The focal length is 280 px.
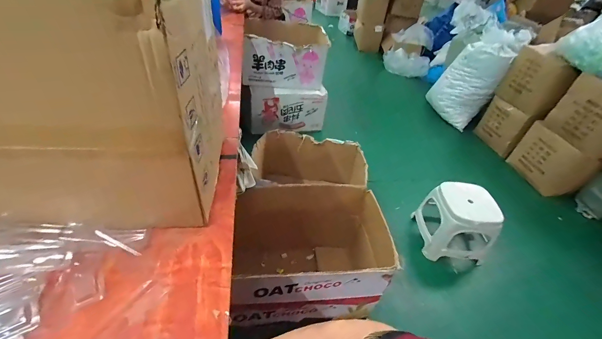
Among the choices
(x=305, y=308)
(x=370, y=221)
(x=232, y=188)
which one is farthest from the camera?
(x=370, y=221)

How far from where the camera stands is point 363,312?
1.00 meters

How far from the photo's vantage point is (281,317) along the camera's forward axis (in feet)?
3.12

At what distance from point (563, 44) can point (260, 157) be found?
6.386 ft

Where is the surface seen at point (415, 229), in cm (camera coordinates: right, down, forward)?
(60.0, 31.3, 145.3)

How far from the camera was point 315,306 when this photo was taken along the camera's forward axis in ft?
3.14

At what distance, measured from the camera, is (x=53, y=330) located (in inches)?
15.03

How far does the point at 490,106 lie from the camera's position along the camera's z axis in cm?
211.5

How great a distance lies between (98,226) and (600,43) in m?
2.47

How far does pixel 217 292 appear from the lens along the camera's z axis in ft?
1.48

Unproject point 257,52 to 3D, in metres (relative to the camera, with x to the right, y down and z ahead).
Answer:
(-0.264, -0.712, 1.690)

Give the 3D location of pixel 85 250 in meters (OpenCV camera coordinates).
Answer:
(-0.361, 0.136, 0.465)

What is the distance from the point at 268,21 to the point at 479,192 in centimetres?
172.0

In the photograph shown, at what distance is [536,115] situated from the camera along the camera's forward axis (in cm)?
185.4

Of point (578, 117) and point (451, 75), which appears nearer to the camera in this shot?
point (578, 117)

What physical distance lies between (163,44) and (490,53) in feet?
8.25

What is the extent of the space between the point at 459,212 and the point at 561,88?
1258mm

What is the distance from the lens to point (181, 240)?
0.51 metres

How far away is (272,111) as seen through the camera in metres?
1.86

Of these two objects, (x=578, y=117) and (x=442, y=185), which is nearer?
(x=442, y=185)

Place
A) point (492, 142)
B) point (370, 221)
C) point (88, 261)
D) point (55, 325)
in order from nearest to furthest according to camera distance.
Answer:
point (55, 325) → point (88, 261) → point (370, 221) → point (492, 142)

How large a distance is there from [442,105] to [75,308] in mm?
2693

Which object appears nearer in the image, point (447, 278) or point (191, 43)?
point (191, 43)
